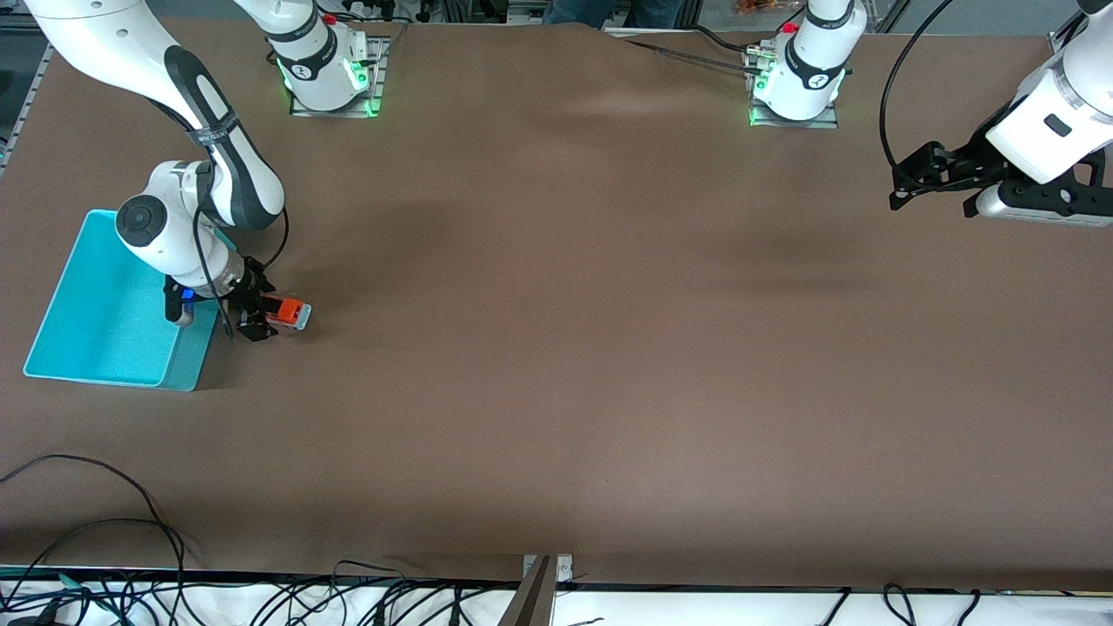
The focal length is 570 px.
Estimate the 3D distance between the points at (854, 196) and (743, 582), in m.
0.796
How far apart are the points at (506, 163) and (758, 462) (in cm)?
77.5
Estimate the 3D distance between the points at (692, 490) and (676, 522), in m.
0.060
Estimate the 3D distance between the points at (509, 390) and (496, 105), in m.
0.632
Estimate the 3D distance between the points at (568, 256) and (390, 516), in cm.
58.3
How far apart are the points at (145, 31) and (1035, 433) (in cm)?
151.5
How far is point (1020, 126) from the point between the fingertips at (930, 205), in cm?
21.5
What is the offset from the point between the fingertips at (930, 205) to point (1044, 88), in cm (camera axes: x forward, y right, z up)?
-20.5, -4.1, 5.8
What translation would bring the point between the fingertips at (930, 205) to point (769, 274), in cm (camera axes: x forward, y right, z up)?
45.4, -2.2, -5.1
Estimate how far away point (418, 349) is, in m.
1.082
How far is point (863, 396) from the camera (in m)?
1.052
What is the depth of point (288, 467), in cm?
101.4
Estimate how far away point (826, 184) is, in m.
1.193
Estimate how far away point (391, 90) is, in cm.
127.2
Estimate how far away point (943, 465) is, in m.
1.015
